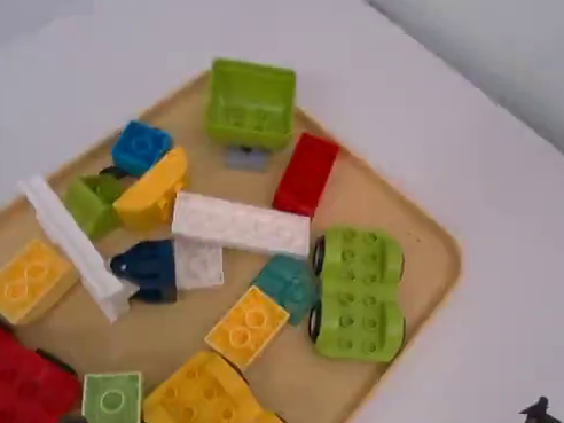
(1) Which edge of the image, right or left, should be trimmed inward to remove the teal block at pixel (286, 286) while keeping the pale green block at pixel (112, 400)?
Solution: right
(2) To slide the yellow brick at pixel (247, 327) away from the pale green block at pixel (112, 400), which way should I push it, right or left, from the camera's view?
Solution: right
